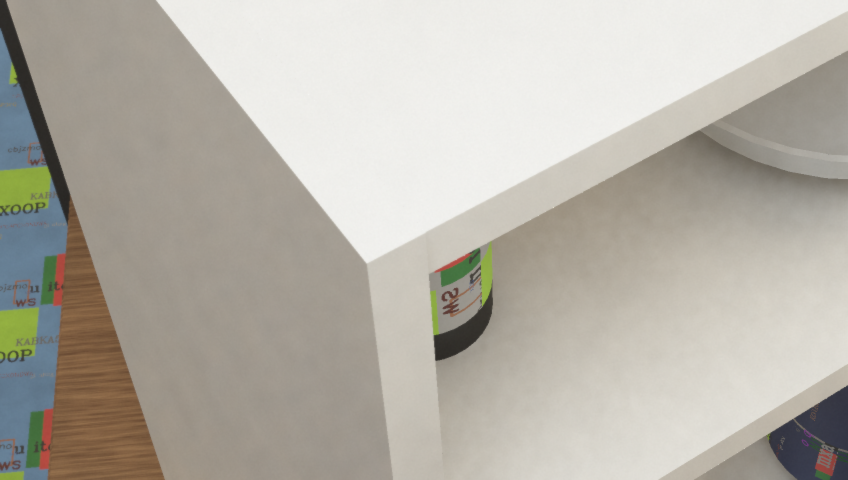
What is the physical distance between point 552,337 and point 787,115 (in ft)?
0.432

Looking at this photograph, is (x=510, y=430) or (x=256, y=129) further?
(x=510, y=430)

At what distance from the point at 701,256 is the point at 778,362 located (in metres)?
0.050

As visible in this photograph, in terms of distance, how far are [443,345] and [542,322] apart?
0.122 ft

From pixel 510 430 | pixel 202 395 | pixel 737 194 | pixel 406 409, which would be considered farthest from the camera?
pixel 202 395

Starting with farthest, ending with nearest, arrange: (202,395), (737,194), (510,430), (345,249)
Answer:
(202,395)
(737,194)
(510,430)
(345,249)

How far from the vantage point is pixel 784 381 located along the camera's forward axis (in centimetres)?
53.8

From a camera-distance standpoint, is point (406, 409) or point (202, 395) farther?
point (202, 395)

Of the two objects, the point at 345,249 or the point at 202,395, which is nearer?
the point at 345,249

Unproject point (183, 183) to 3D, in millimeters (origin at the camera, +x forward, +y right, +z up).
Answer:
(479, -70, 16)

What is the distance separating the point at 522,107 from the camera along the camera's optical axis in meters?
0.378

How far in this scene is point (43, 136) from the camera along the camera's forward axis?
1.061 meters

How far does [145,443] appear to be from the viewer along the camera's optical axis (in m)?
0.970

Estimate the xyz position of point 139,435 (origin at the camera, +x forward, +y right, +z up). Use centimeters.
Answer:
(97.4, -16.9, -11.6)

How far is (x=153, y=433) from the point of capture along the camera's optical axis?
0.822 meters

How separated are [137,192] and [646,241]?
177 mm

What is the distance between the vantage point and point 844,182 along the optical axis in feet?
1.935

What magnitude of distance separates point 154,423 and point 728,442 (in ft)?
1.170

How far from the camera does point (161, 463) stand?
2.795 ft

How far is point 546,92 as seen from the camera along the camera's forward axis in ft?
1.249

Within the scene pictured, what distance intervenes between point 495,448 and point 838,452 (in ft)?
0.692

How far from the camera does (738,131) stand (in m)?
0.554

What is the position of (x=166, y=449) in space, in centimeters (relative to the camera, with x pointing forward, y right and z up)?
(80.6, -12.6, -10.3)
